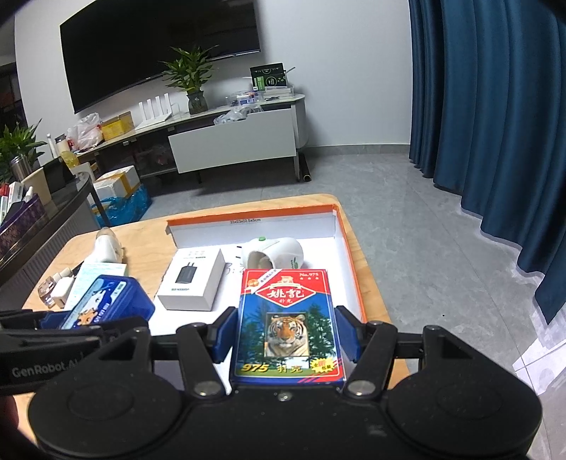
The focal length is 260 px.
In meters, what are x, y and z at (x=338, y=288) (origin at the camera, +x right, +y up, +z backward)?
(0.056, -0.042, -0.270)

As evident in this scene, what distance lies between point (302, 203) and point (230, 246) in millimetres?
151

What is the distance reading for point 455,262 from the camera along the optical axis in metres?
0.796

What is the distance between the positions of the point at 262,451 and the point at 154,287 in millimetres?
318

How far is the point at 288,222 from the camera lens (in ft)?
1.093

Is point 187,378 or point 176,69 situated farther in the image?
point 176,69

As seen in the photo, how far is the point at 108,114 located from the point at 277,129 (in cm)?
131.2

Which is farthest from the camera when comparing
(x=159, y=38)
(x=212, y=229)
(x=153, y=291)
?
(x=159, y=38)

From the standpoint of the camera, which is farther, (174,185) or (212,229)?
(174,185)

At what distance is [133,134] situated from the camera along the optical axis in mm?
1220

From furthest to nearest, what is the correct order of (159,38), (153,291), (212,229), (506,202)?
(159,38)
(506,202)
(212,229)
(153,291)

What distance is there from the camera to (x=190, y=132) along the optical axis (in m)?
1.117

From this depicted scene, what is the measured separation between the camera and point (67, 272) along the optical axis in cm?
32.2

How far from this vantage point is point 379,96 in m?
1.380

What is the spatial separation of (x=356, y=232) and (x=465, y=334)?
562 mm

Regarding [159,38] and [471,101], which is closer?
[471,101]

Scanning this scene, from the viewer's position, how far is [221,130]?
1.127 m

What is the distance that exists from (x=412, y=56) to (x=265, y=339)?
1.668 meters

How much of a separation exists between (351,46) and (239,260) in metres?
1.549

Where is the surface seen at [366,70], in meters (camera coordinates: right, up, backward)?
(0.493, 1.078, -1.273)

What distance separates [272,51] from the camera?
1.235m

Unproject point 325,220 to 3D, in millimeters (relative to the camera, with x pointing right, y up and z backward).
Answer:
(51, 35, -329)

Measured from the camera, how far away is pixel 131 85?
48.99 inches
